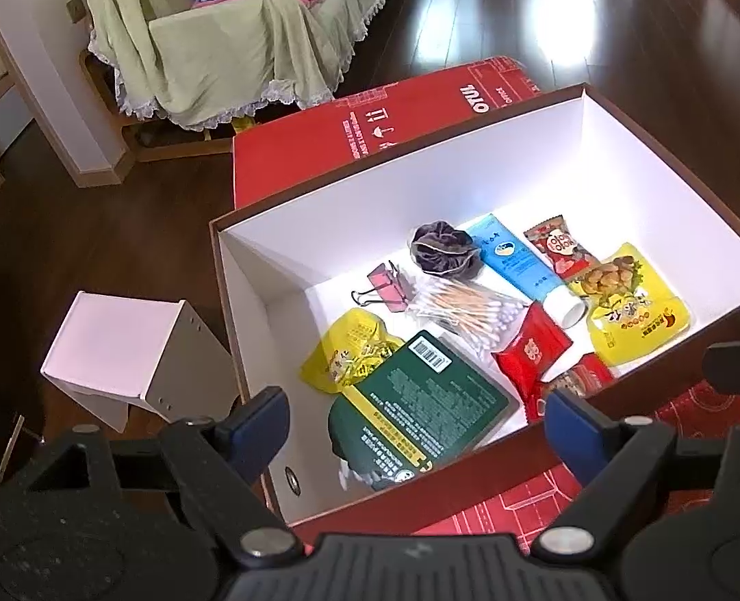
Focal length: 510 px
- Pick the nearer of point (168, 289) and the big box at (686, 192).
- the big box at (686, 192)
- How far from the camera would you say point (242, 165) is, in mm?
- roughly 613 millimeters
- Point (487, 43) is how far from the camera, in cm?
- roughly 197.7 centimeters
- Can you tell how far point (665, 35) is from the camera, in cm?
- roughly 183.8 centimeters
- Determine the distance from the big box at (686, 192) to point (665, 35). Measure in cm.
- roughly 220.7 centimeters
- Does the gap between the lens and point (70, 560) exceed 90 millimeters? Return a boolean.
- false
